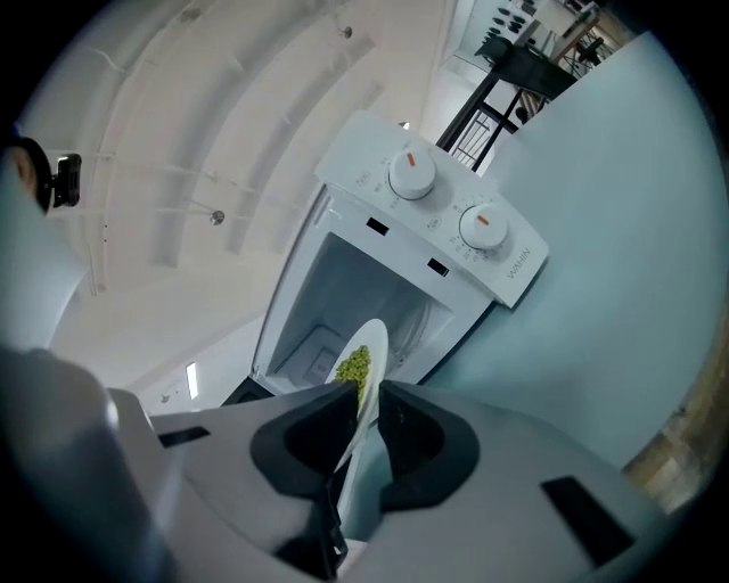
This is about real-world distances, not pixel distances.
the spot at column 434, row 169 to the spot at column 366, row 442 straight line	16.7 in.
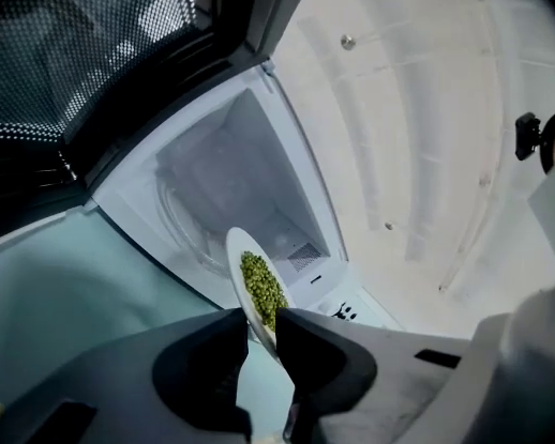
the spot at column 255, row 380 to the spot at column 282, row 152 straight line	14.3 in.
